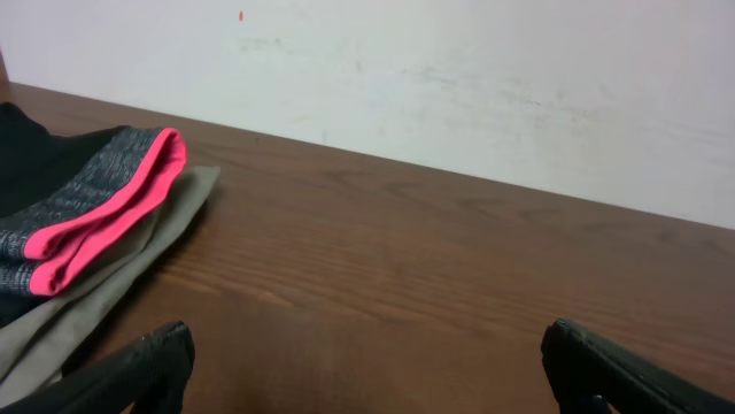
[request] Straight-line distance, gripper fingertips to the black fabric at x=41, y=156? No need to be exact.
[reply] My estimate: 34 cm.
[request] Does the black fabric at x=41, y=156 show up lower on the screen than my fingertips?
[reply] No.
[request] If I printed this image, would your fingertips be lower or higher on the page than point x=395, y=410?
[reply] The fingertips are higher in the image.
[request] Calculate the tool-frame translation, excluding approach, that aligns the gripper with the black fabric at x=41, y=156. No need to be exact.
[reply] Move the gripper 26 cm left and 2 cm down.
